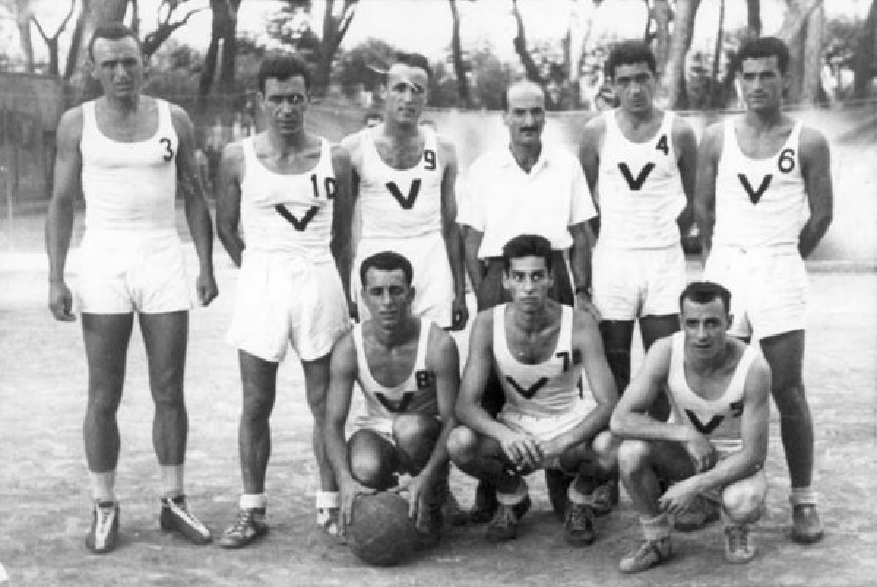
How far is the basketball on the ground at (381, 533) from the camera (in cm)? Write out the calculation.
Endpoints: (381, 491), (381, 566)
Physical size ≈ 30.0 cm
Apparent size = 566 - 491 = 75 px
Focal length ≈ 1220 px
Distance from the camera = focal length * physical size / apparent size = 1220 * 30.0 / 75 = 488.0 cm
